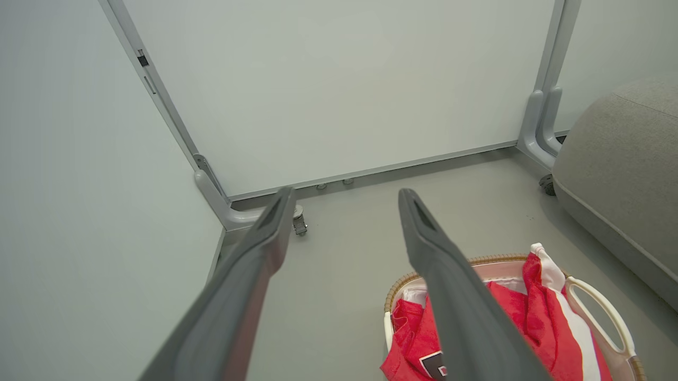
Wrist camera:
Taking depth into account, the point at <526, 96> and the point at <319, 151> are 60.6 cm apart.
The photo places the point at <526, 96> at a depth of 72.6 cm.
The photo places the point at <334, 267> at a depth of 63.1 cm.
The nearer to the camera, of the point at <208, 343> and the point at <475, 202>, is the point at <208, 343>.
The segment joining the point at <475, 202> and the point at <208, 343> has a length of 79.4 cm.
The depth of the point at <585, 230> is 61.0 cm.
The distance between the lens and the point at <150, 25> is 50.6 cm.
